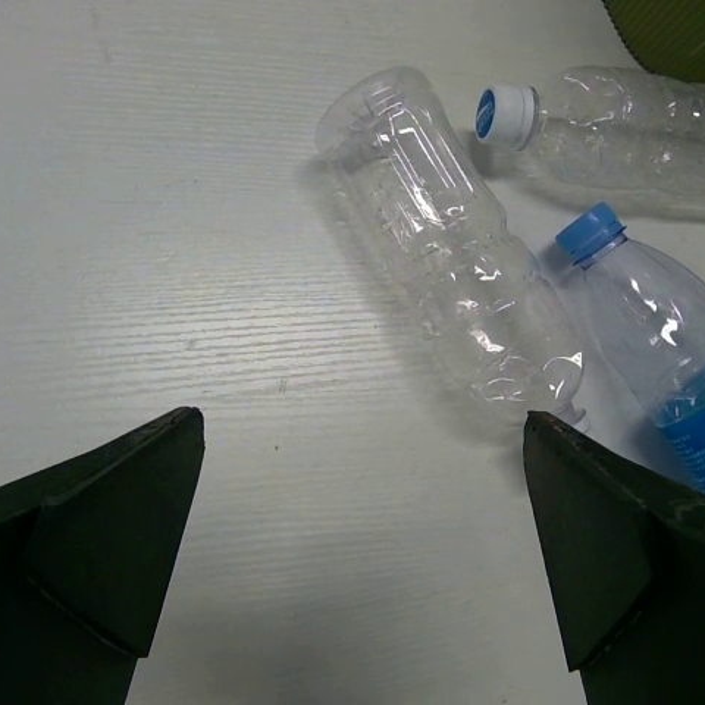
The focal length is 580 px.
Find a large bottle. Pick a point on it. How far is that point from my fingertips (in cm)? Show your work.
Where the fingertips would meet: pixel (360, 423), depth ≈ 14.9 cm
Large bottle: pixel (605, 128), depth ≈ 32.1 cm
Forward = object depth - fingertip depth = 32.1 - 14.9 = 17.2 cm
Right of the fingertips ≈ 13.1 cm
Down from the fingertips ≈ -14.5 cm
Distance = √(forward² + right² + down²) = √(17.2² + 13.1² + (-14.5)²) = 26.0 cm
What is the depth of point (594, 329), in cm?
33.2
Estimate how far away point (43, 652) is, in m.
0.081
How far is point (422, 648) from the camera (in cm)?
27.9
